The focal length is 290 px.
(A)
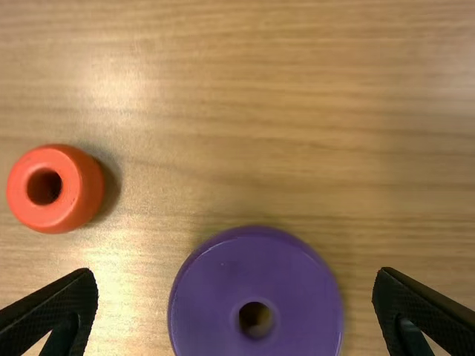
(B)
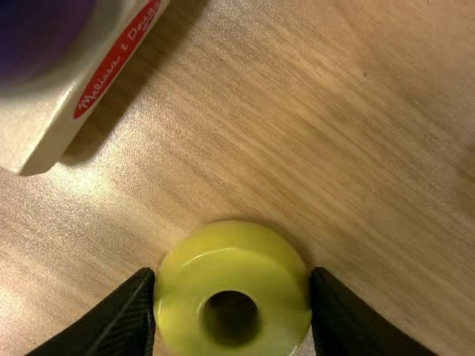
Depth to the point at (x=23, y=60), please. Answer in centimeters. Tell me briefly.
Approximately 6.3 centimeters.
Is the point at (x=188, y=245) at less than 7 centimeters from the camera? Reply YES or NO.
NO
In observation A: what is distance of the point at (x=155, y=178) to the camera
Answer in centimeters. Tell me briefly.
It's about 15.0 centimeters away.
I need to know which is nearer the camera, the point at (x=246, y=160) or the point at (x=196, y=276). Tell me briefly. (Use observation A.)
The nearer one is the point at (x=196, y=276).
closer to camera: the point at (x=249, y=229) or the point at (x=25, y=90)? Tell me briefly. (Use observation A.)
The point at (x=249, y=229) is closer to the camera.
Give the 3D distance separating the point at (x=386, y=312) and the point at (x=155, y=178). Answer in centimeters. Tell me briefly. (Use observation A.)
It's about 11.5 centimeters.
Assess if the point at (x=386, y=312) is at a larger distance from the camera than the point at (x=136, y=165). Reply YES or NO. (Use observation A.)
NO
